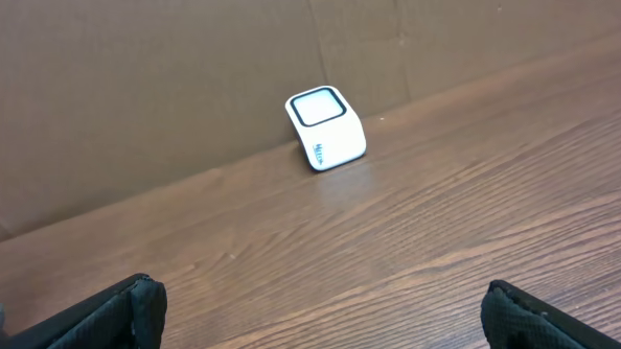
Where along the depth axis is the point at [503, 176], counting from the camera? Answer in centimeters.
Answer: Approx. 38.1 centimeters.
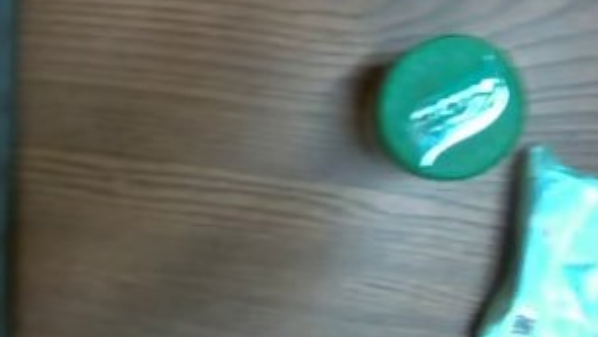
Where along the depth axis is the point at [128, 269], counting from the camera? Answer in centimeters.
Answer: Approx. 37.7 centimeters.
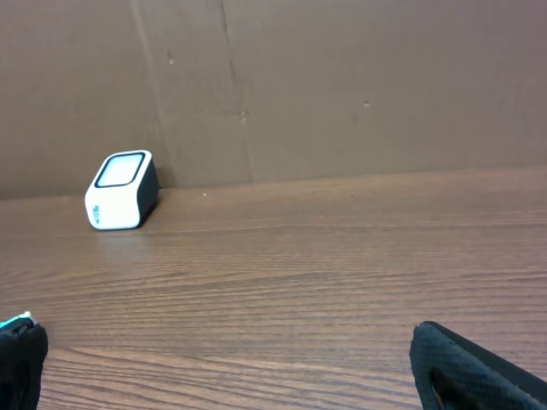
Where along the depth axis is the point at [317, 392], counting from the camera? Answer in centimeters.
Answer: Approx. 28.0 centimeters.
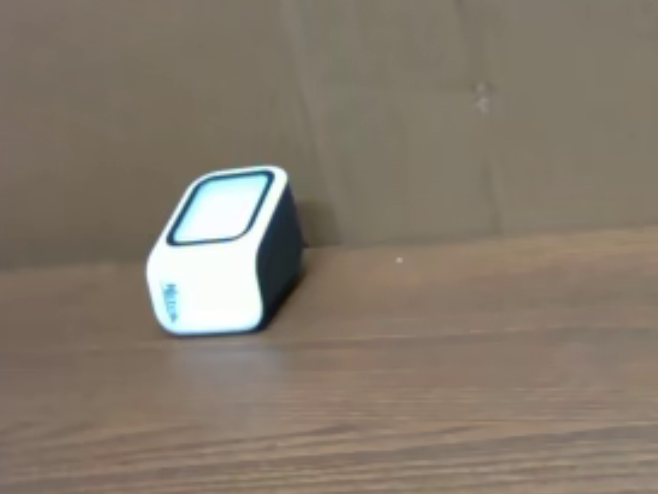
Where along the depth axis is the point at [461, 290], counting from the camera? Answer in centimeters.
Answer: Approx. 56.4 centimeters.
